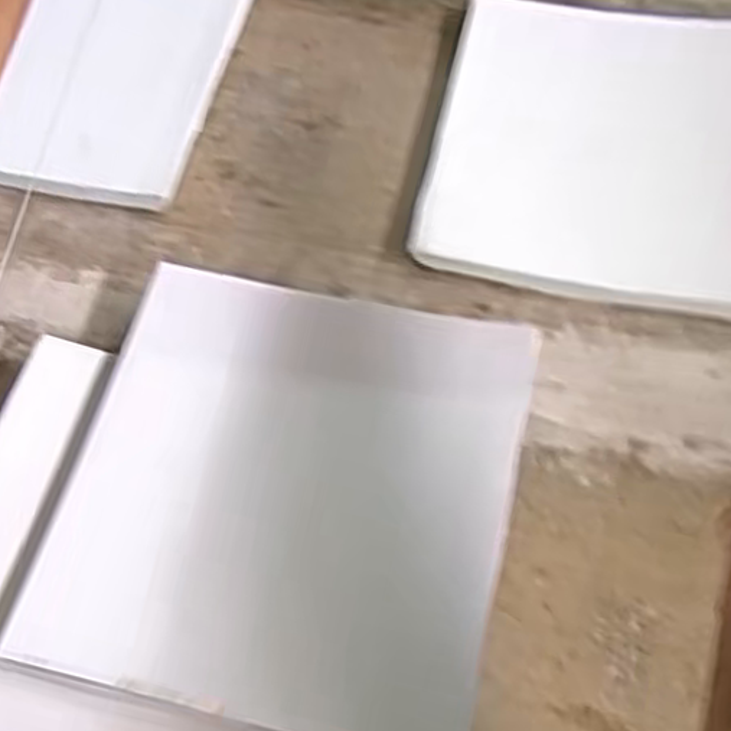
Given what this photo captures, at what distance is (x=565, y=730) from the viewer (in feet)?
1.583

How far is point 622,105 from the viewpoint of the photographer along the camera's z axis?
748 mm

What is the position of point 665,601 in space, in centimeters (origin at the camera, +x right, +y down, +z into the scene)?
(15.1, 12.4, 52.9)

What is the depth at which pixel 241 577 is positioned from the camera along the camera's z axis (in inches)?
19.48

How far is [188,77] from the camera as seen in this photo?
75.0 centimetres

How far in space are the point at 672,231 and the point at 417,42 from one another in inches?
9.93

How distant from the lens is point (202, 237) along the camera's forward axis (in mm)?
668

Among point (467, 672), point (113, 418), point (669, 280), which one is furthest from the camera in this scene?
point (669, 280)

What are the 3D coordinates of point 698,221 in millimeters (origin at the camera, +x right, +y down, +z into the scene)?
(200, -84, 677)

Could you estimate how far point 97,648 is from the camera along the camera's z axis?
46.3cm

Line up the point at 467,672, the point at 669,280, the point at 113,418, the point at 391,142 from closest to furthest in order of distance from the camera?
the point at 467,672 → the point at 113,418 → the point at 669,280 → the point at 391,142

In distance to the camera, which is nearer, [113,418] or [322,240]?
[113,418]

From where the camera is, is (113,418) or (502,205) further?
(502,205)

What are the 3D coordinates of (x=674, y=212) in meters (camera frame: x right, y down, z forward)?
(0.187, -0.091, 0.683)

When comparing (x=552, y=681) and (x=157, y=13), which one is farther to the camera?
(x=157, y=13)

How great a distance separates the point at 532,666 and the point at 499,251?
0.896ft

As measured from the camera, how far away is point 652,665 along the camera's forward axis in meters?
0.510

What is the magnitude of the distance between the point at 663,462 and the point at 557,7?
15.47 inches

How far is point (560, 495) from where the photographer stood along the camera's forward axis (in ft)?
1.844

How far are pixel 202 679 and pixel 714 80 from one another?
55.1 cm

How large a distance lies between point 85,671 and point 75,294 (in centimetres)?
26.5

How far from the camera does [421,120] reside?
0.744 metres

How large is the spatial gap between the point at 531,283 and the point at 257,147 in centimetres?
21.6
